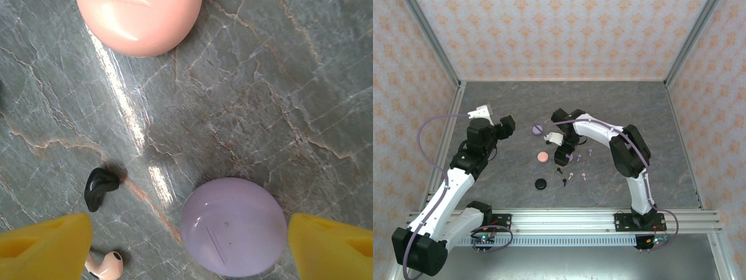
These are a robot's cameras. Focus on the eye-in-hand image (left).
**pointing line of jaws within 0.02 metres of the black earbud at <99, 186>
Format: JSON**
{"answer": false}

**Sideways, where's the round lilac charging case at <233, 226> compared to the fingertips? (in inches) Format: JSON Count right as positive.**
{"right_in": 0.8}

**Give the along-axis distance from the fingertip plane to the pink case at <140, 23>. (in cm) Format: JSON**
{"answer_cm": 2.5}

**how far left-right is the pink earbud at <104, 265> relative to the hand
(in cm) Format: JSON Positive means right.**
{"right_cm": -5.2}

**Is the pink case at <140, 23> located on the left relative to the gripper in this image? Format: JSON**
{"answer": true}

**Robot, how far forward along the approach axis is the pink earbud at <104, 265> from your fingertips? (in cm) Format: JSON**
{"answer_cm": 2.2}

